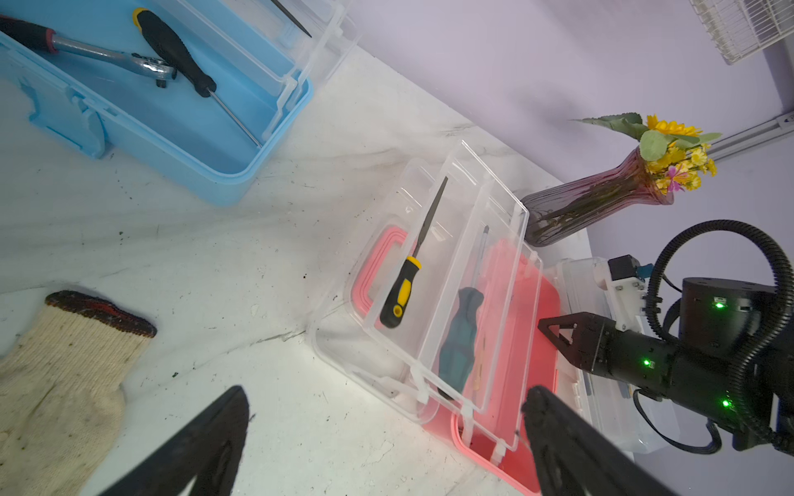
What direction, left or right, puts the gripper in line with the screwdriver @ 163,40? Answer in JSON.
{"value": "left"}
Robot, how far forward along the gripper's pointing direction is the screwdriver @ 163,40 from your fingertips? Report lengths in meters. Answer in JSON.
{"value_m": 0.277}
